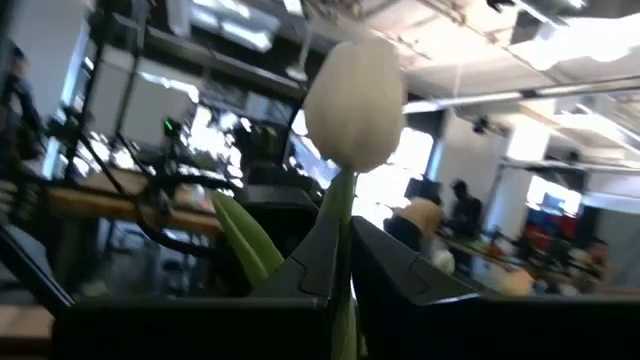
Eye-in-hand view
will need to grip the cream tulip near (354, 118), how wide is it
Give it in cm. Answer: 3.2
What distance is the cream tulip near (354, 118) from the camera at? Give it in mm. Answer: 97
